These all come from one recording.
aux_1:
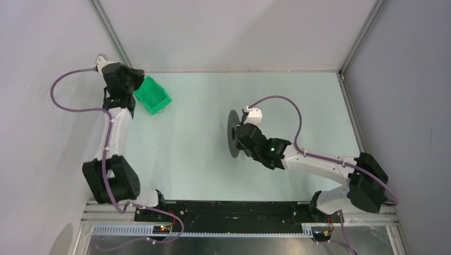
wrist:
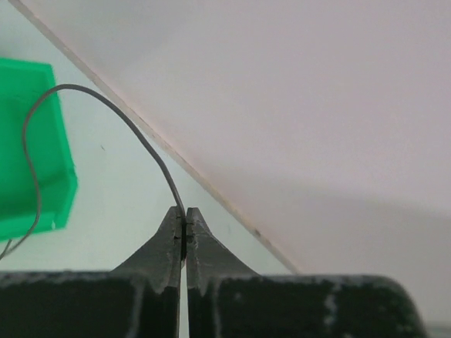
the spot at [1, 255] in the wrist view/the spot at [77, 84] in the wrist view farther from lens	the spot at [77, 84] in the wrist view
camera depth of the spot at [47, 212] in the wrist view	338 mm
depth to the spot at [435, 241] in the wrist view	629 mm
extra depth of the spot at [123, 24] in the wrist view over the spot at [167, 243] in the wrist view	329 mm
